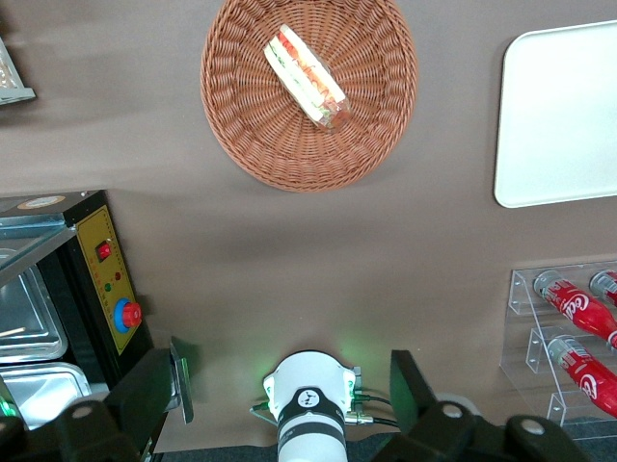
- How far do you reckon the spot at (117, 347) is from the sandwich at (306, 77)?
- about 508 millimeters
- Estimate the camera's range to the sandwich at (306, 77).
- about 456 millimeters
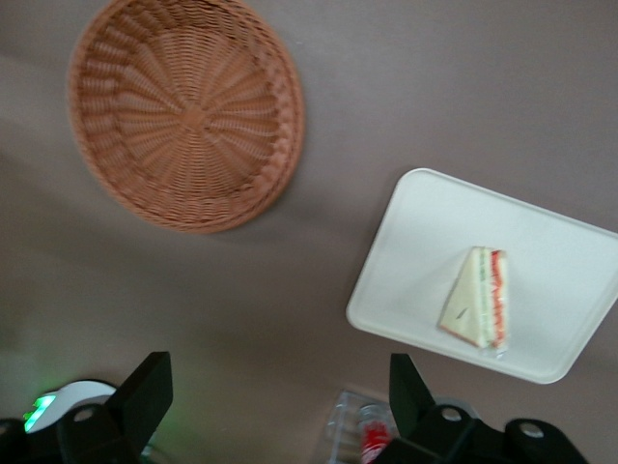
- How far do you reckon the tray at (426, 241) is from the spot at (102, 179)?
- about 453 millimeters
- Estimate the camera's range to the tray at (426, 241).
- about 551 millimeters
